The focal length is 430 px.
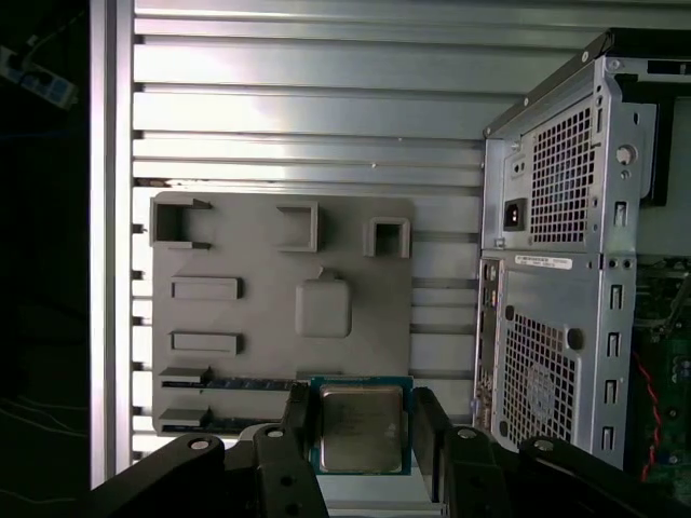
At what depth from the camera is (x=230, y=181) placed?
365mm

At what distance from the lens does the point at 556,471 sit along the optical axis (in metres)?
0.098

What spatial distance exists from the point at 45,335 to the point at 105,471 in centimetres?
104.1

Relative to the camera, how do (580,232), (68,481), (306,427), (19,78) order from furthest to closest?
(68,481), (19,78), (580,232), (306,427)

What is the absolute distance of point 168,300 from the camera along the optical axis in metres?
0.360

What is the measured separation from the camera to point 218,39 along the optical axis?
0.357 metres

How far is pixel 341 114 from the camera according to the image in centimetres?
36.0

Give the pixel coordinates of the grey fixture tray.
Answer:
(249, 260)

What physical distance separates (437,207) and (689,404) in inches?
10.61

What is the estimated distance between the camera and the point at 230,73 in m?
0.359

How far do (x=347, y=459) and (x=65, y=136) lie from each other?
1331 mm

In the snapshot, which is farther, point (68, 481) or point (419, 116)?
point (68, 481)

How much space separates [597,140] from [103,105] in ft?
1.210

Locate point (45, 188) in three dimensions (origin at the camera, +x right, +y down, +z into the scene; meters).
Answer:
(-0.820, -0.218, 1.166)

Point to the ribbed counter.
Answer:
(303, 108)

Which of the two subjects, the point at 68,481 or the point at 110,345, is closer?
the point at 110,345

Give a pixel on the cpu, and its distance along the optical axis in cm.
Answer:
(358, 431), 15.4 cm

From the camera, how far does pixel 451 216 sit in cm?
36.5

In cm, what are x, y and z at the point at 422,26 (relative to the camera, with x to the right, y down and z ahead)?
(6.7, -20.2, 35.6)

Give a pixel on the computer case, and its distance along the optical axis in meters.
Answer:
(551,271), 0.239 meters

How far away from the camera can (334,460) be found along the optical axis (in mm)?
154
